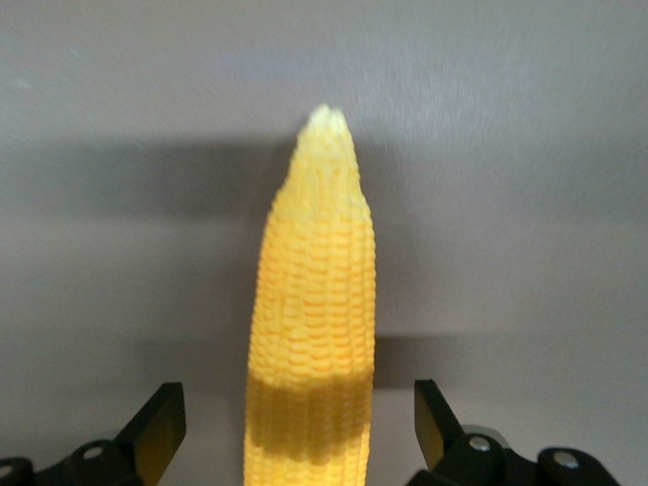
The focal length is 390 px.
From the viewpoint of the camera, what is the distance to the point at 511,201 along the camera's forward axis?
0.479 feet

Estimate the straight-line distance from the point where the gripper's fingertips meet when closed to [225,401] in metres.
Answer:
0.036

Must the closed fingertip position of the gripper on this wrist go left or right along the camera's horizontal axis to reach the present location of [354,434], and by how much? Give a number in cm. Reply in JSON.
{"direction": "right", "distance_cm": 2.1}

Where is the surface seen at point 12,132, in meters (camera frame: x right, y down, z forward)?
(-0.114, -0.041, 0.141)

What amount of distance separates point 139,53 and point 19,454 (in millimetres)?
189

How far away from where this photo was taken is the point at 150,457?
0.120 metres

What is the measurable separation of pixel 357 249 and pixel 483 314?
0.065 metres

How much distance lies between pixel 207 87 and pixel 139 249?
6.7cm

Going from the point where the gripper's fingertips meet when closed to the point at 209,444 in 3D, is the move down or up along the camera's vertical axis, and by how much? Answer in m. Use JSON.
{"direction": "down", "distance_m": 0.031}

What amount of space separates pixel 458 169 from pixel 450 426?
3.42 inches

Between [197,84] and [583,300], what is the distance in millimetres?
169

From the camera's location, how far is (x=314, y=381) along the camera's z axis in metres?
0.133

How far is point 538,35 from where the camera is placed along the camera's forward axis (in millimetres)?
130

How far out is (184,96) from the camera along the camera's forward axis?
0.137 meters

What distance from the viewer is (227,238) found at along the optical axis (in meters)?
0.151

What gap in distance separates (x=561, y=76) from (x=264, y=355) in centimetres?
14.1

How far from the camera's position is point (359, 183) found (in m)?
0.145

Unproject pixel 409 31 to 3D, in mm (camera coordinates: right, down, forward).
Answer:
(28, -71, 131)

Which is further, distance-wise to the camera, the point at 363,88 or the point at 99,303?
the point at 99,303

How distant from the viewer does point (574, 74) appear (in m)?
0.134

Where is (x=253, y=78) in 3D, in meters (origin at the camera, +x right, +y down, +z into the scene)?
(-0.025, -0.057, 0.135)

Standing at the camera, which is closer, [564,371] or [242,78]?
[242,78]

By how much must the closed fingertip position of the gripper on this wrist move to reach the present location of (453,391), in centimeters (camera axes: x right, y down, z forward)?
(6.5, 0.4, 0.4)

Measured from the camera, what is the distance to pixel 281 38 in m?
0.131

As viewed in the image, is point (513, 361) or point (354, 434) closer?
point (354, 434)
